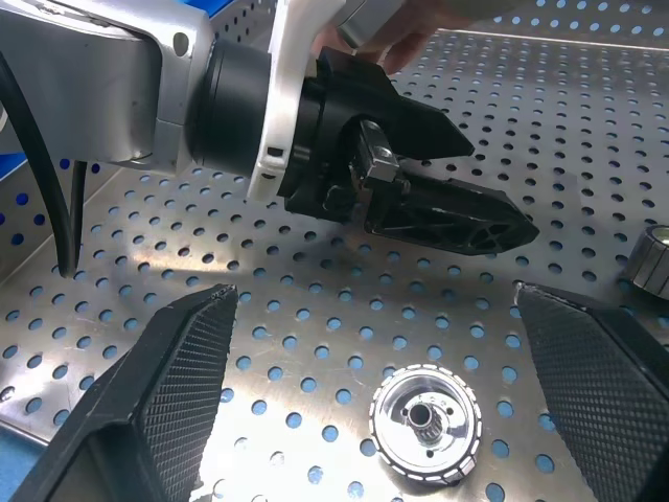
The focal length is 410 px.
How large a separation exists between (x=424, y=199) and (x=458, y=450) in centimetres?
8.4

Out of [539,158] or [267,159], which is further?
[539,158]

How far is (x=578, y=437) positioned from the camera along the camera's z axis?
3.03 inches

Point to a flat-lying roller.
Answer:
[427,423]

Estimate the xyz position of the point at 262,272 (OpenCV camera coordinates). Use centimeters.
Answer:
(-3.3, 1.2, 20.9)

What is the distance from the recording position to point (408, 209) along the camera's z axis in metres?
0.150

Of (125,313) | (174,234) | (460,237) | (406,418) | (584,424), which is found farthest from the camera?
(174,234)

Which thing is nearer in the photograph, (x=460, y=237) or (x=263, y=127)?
(x=263, y=127)

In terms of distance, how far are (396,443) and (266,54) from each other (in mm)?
145

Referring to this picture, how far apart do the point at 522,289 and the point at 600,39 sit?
34.7 centimetres

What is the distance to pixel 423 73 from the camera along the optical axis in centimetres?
33.2

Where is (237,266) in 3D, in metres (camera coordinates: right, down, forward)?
(-0.047, 0.009, 0.213)

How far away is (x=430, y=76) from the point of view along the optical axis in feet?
1.074

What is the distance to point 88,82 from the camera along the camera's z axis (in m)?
0.125

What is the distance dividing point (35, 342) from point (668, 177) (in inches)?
13.66

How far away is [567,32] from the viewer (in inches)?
13.56

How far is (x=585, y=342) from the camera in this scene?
7.5cm

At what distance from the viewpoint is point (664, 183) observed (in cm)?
23.5
